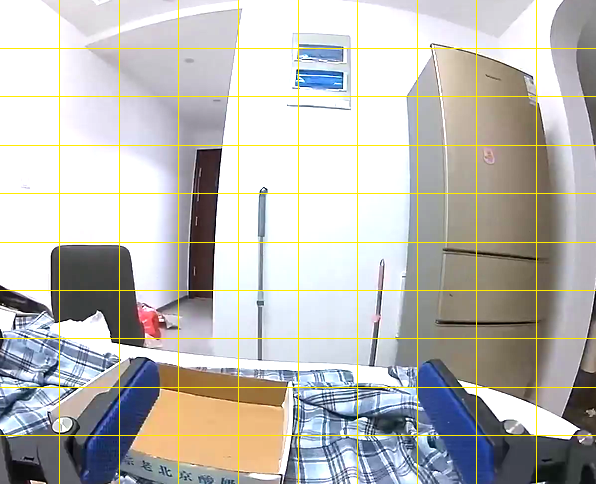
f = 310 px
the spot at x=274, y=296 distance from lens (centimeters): 146
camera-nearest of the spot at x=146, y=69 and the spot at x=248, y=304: spot at x=248, y=304
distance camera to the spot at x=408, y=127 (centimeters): 143
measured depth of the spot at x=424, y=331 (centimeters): 107
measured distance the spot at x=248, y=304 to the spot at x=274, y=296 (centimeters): 13
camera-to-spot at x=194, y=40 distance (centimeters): 187
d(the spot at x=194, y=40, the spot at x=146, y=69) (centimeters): 65
